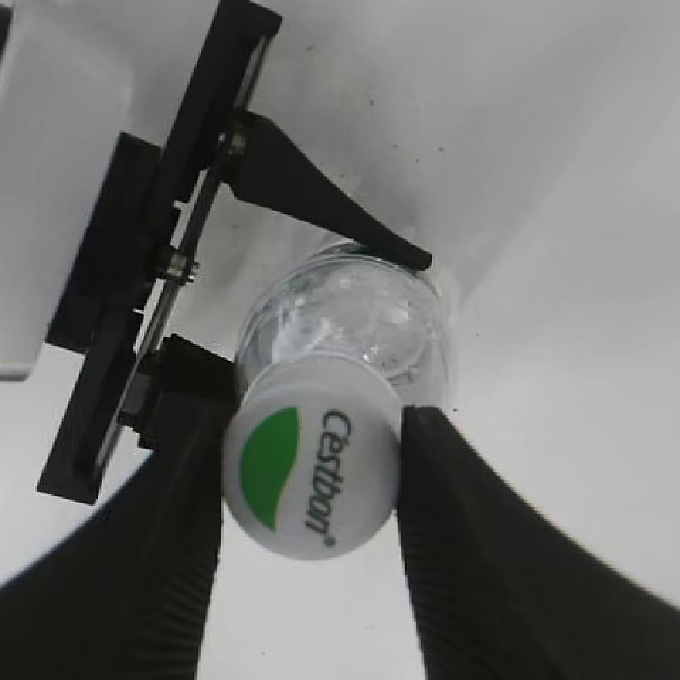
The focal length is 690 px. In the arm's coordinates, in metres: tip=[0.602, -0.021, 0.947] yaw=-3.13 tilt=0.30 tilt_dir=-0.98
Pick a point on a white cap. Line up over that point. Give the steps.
White cap: at (310, 475)
Spot straight below the gripper: (314, 460)
Offset right in the picture ~ 0.001 m
Offset up in the picture ~ 0.001 m
Picture right, in the arm's axes = (cos(yaw), sin(yaw)) = (cos(-3.13), sin(-3.13)) = (-1.000, -0.012)
Picture up, in the arm's axes = (-sin(yaw), cos(yaw)) = (0.012, -1.000)
Move = offset right * picture right + offset up * picture up = 0.001 * (-1.000, -0.012) + 0.001 * (0.012, -1.000) = (-0.001, -0.001) m
Goal = tip + move = (0.602, -0.021) + (-0.001, -0.001) = (0.601, -0.022) m
Distance to move = sqrt((-0.001)**2 + (-0.001)**2) = 0.001 m
Lined up before the move (within 0.02 m)? 0.001 < 0.02, so yes
